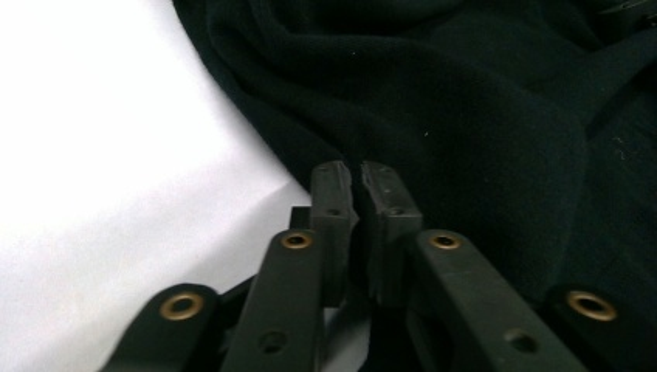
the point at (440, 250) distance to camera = 2.7 inches
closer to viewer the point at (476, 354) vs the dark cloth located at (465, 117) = The point at (476, 354)
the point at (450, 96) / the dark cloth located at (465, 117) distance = 0.4 inches
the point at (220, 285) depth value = 4.5 inches
